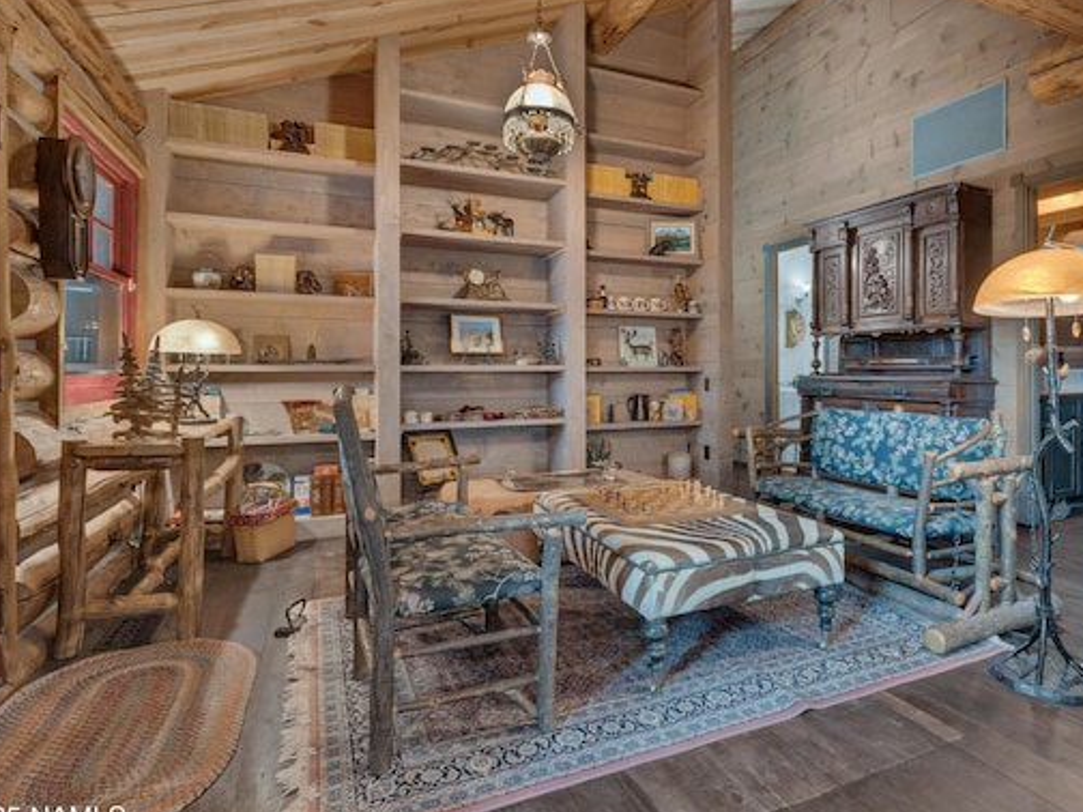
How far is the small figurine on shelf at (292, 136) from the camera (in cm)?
387.7
